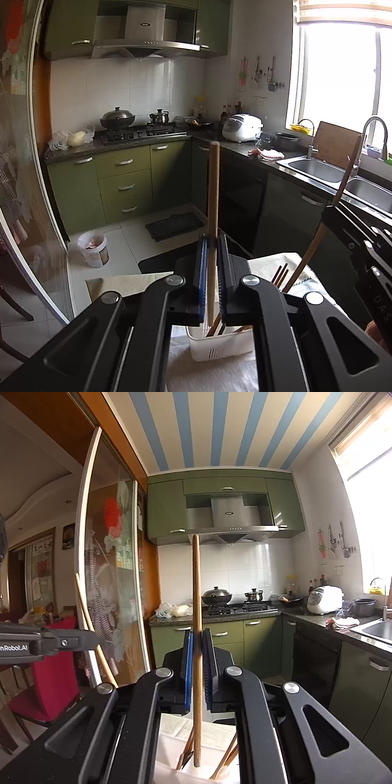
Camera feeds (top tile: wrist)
**How far is the double sink at (373, 194) from where the picture was taken? In meters, please.**
0.88

**How far is the white utensil holder at (219, 344) from where the picture was taken? In meters, please.**
0.26

**How far is the point at (129, 122) from where the picture was taken? In meters, please.**
1.64

